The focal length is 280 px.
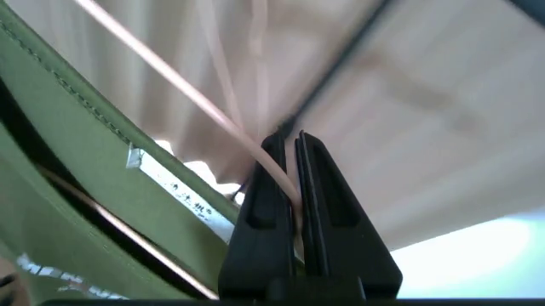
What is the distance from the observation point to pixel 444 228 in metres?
0.847

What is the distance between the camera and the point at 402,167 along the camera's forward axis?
2.765 feet

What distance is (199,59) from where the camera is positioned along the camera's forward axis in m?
0.684

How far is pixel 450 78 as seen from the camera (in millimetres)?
585

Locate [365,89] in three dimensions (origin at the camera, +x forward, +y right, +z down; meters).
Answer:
(0.647, 0.222, -0.151)

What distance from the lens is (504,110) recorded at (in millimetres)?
620

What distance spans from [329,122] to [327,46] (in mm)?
228

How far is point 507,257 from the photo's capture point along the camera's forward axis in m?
0.722

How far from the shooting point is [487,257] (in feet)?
2.478

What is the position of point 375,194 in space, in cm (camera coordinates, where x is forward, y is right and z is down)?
(96.1, 36.6, 14.1)

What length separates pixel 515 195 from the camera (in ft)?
2.298

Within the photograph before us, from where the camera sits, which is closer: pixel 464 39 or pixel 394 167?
pixel 464 39

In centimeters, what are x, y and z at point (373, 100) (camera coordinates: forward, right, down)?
(66.8, 24.8, -12.9)

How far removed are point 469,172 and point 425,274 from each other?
37.3 cm

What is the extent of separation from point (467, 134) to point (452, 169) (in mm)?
140

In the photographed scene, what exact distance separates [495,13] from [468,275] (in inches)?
27.61

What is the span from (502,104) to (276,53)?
51.9 centimetres

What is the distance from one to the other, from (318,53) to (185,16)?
0.306 metres

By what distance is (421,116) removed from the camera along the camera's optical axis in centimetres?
67.8

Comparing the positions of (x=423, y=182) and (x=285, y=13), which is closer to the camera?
(x=285, y=13)
